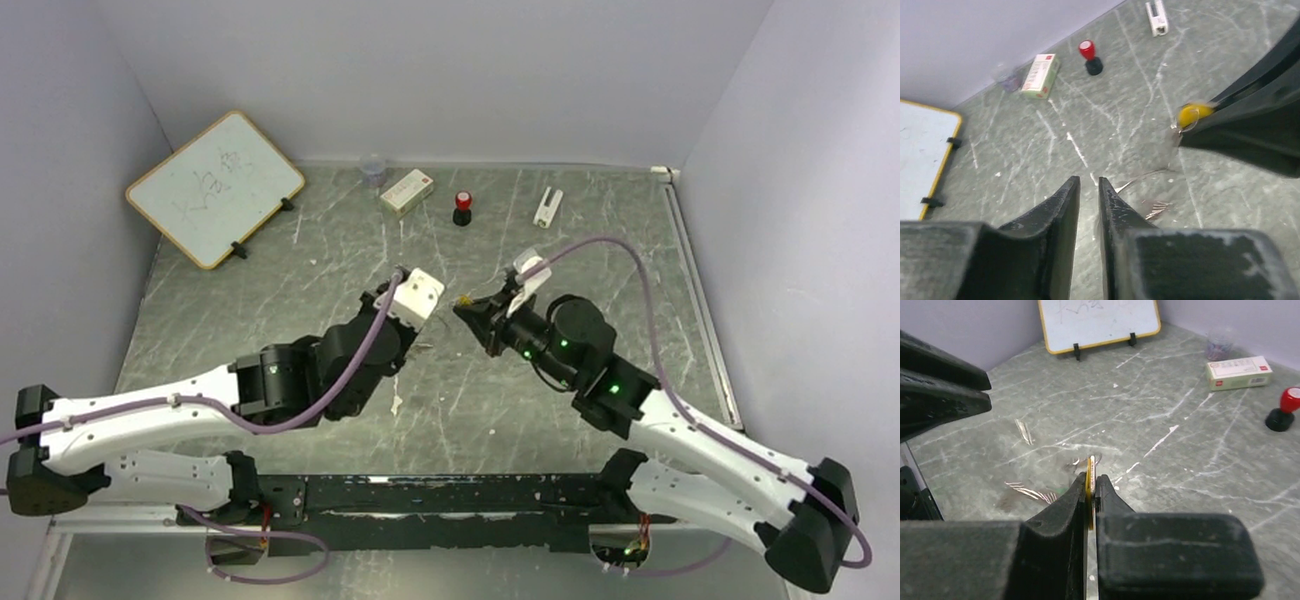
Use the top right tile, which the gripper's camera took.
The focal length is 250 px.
What is the lateral distance, with direction, from the gripper tips to the yellow key at (1194,114) in inches? Leave out the unit. Count right as positive. 2.4
Give the along-axis distance from the fingertip plane to the yellow key at (1194,114). (in inches) Leave out the unit. 1.6
